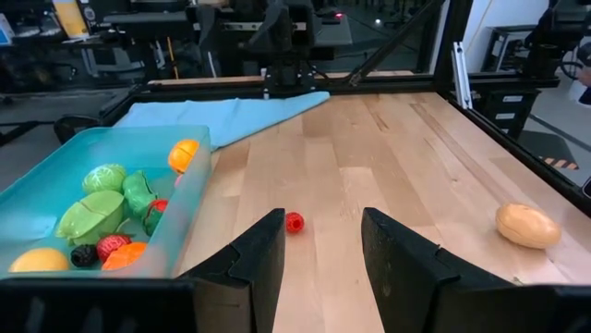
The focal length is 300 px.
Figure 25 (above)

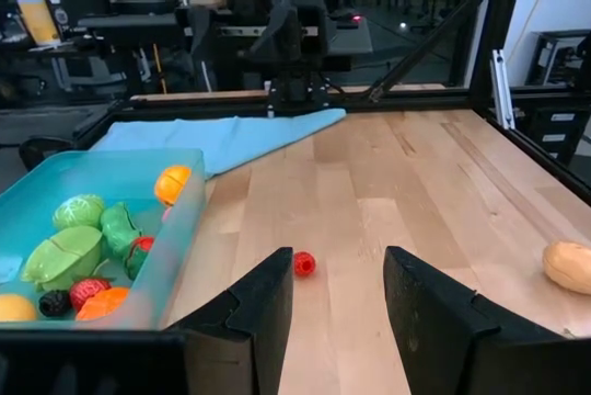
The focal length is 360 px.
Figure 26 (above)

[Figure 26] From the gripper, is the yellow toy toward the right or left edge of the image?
left
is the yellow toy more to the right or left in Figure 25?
left
